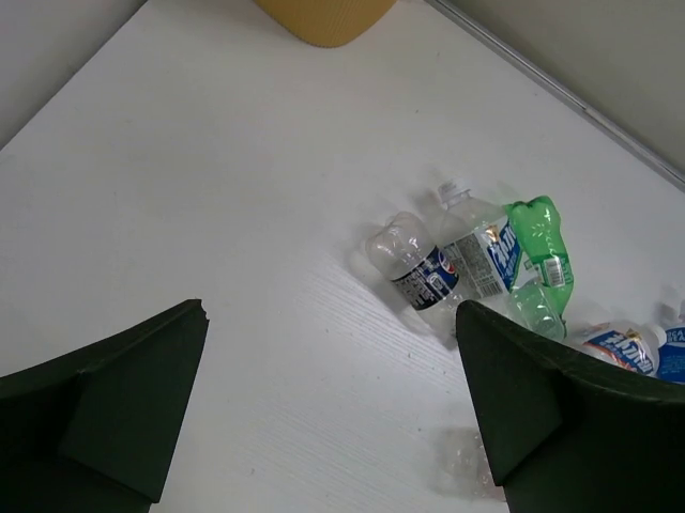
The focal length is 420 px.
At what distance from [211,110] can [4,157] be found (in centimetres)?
18.2

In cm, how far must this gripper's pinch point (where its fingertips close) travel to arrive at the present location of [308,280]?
26.5

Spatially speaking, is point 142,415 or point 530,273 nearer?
point 142,415

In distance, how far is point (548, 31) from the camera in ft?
1.816

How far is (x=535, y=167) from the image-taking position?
0.533 meters

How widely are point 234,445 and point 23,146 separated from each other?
320 mm

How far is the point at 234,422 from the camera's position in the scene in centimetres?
36.5

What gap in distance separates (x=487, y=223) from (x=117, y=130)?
0.365 metres

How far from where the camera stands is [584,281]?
515 millimetres

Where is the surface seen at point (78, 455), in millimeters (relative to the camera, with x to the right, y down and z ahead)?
(-52, 38, 80)

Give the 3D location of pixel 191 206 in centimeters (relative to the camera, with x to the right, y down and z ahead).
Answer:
(-14.6, -5.3, 39.4)

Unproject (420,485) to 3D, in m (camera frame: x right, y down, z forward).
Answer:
(0.072, 0.215, 0.400)

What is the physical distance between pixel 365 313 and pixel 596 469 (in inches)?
14.01

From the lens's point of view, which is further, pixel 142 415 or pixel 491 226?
pixel 491 226

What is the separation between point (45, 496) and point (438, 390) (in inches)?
15.47

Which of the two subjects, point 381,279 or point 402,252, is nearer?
point 402,252

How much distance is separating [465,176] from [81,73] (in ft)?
1.351

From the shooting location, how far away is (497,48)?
1.840 ft

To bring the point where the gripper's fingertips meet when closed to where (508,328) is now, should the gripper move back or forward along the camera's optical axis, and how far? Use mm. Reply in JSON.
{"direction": "back", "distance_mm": 40}

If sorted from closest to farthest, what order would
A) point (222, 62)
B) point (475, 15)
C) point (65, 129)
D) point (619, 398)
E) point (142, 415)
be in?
point (619, 398), point (142, 415), point (65, 129), point (222, 62), point (475, 15)

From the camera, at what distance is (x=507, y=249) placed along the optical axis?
411mm

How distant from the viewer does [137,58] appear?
0.410 m

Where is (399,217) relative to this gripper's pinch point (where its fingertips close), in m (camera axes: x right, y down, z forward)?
(0.057, -0.059, 0.249)

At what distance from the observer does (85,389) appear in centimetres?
8.2

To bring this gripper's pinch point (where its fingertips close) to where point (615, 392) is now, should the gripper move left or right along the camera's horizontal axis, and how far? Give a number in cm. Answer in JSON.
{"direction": "right", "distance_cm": 4.8}

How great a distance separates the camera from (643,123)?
600mm

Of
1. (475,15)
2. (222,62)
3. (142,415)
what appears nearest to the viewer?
(142,415)
